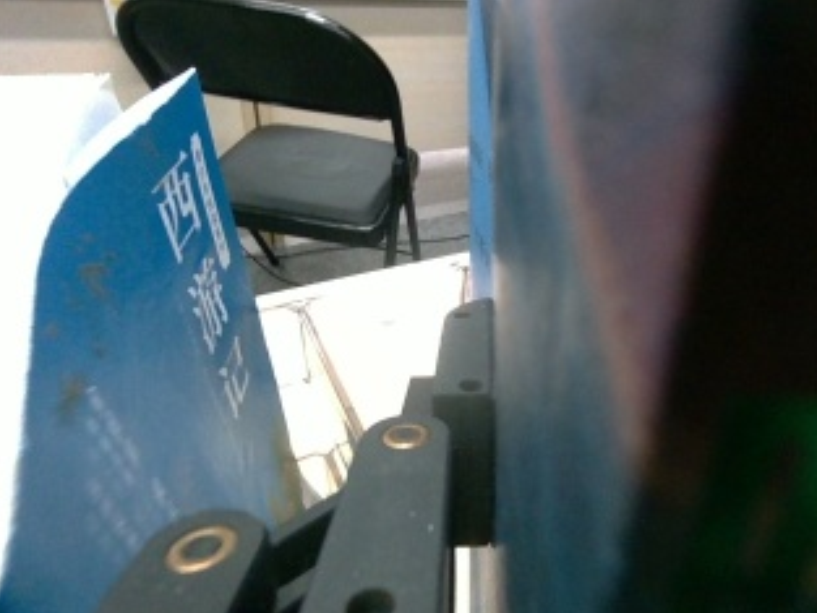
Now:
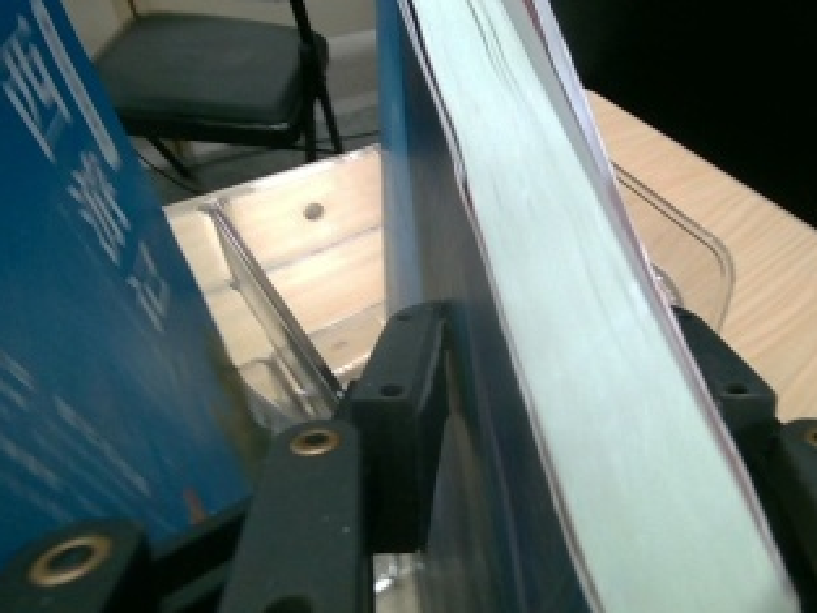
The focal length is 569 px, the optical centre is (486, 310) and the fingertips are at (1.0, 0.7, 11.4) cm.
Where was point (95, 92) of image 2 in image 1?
[222, 205]
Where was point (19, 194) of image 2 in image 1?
[152, 296]
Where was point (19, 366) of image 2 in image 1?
[133, 448]
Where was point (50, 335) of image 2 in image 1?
[152, 423]
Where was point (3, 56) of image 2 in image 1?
[164, 183]
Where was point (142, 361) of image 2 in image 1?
[219, 446]
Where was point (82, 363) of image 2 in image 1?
[175, 446]
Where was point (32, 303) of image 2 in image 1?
[148, 391]
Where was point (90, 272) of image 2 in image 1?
[192, 362]
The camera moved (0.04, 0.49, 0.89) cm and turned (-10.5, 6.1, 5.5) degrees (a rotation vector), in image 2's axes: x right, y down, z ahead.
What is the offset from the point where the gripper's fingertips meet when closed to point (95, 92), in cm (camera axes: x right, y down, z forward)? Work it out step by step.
Match in image 1: (222, 205)
Lens distortion: small, but the shift is too small to rely on once the turn is undone
Estimated depth: about 16.2 cm
Right of the camera: about -11.3 cm
Down from the camera: about -6.3 cm
From the fingertips = (right, down, depth) - fingertips = (-11.3, -6.3, 16.2) - (1.0, 0.7, 11.4) = (-12.3, -7.0, 4.8) cm
Between the fingers? no
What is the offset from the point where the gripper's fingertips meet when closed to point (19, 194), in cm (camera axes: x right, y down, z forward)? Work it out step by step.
Match in image 1: (152, 296)
Lens distortion: small
Corrected for the turn = (152, 296) rotated by (10.5, -6.1, -5.5) degrees = (53, 224)
Disparity in x = 53 - 19 = 34 px
Pixels from centre = 53 - 486 = -433 px
Depth = (focal length * move right - pixels from centre * move ahead) / disparity = (569 * 0.04 - (-433) * 0.89) / 34 = (22.76 - (-385.37)) / 34 = 408.13 / 34 = 12.0 cm
Right of the camera: about -10.0 cm
Down from the camera: about -2.5 cm
From the fingertips = (right, down, depth) - fingertips = (-10.0, -2.5, 12.0) - (1.0, 0.7, 11.4) = (-11.0, -3.2, 0.6) cm
Between the fingers? no
